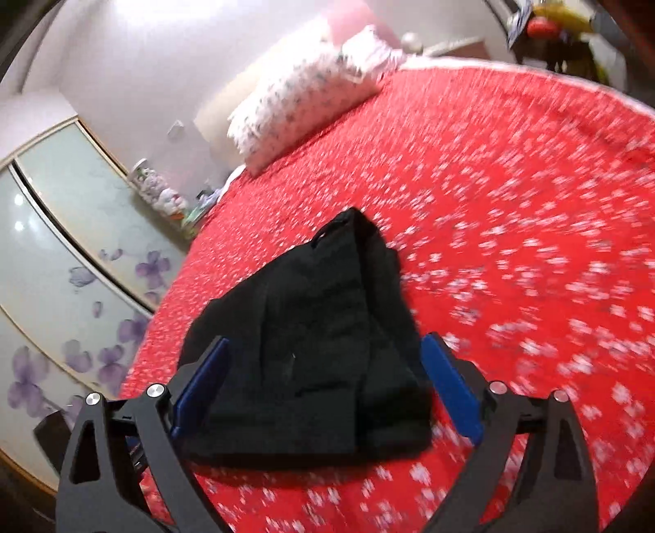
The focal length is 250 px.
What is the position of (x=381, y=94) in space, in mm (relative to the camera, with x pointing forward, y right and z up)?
(811, 216, 676)

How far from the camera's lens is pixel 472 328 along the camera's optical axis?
15.1cm

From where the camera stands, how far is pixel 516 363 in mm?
113

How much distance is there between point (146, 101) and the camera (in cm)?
136.1

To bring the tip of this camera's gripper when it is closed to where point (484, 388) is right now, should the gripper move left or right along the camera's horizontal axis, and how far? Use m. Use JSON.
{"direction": "right", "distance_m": 0.052}

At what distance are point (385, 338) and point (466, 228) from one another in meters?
0.138

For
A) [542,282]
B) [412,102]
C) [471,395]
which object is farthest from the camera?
[412,102]

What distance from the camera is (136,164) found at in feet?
5.350

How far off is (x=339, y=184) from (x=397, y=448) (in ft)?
1.422

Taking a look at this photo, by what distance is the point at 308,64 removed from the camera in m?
0.805

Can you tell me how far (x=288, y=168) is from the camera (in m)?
0.834

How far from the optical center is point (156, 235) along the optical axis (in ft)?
6.307

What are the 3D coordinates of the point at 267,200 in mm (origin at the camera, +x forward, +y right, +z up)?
(736, -179, 202)

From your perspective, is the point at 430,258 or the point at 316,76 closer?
the point at 430,258

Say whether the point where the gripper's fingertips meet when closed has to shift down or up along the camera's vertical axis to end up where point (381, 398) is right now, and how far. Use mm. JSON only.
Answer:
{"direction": "down", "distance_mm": 43}

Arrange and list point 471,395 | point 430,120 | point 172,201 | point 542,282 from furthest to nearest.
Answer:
point 172,201
point 430,120
point 542,282
point 471,395

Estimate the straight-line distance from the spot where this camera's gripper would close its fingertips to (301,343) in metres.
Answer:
0.081

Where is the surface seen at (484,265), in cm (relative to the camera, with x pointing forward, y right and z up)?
(17.9, 12.9, 0.1)

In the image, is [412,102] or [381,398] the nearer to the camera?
[381,398]

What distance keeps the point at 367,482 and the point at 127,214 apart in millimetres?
2458

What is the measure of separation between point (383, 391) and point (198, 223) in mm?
2021

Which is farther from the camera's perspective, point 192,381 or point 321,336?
point 321,336

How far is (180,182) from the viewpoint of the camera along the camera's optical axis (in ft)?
6.214

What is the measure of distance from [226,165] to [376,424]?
6.881ft

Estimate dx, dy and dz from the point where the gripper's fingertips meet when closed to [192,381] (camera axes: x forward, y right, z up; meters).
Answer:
(-0.053, -0.050, -0.005)

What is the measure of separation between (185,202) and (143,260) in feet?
2.085

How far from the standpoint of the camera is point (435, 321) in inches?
6.98
